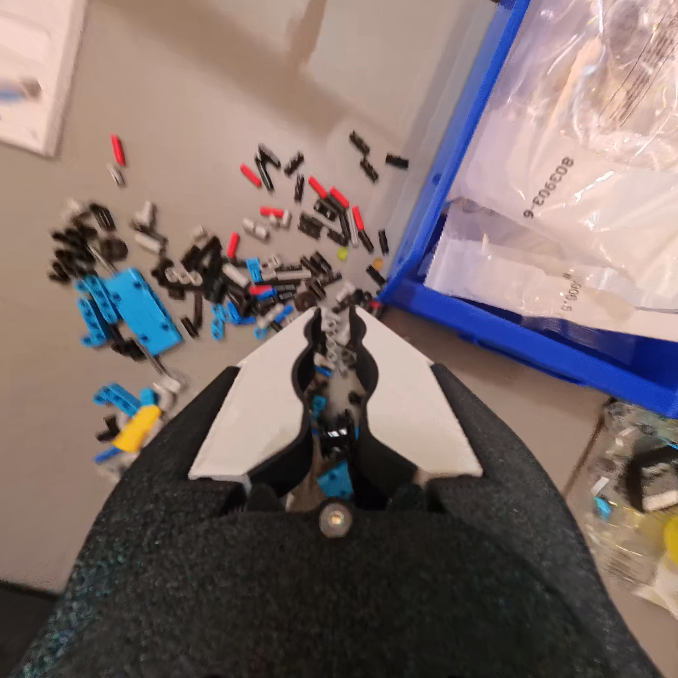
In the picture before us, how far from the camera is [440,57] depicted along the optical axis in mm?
190

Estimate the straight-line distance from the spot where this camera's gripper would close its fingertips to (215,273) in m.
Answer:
0.097

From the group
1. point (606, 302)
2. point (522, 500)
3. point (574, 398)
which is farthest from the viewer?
point (574, 398)

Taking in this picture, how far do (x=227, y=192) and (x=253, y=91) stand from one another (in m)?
0.065

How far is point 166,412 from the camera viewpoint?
207 millimetres

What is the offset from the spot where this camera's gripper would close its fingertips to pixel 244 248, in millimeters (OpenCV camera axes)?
(-64, -48, 45)

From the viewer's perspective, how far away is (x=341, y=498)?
0.703 ft

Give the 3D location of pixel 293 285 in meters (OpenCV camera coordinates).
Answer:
(-0.032, -0.038, 0.199)

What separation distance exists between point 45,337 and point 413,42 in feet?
1.040

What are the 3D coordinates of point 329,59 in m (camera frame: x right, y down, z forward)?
(-0.006, -0.182, 0.186)

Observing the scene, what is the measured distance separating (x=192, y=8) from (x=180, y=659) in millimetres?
293

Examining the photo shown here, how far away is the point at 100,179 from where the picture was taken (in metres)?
0.185

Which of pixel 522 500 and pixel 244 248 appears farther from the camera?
pixel 244 248

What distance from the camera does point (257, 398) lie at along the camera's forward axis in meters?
0.082

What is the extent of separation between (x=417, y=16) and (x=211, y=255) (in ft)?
0.678

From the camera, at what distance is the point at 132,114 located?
7.16 inches

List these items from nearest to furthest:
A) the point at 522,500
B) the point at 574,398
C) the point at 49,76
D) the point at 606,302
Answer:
1. the point at 522,500
2. the point at 606,302
3. the point at 49,76
4. the point at 574,398

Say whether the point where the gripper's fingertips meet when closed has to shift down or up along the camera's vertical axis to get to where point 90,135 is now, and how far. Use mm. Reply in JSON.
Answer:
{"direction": "up", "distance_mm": 115}

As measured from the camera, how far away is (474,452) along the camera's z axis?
0.068 meters

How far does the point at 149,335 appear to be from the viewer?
192 millimetres

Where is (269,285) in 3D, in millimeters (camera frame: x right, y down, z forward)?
(-49, -37, 198)

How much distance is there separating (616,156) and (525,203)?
0.120 ft

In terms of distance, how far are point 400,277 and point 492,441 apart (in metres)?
0.078

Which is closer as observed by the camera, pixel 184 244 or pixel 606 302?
pixel 606 302

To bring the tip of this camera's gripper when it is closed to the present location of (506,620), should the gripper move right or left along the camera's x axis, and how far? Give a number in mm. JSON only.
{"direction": "right", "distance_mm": 25}

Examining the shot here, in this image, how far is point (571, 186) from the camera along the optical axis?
0.133 meters

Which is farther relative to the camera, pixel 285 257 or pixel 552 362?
pixel 285 257
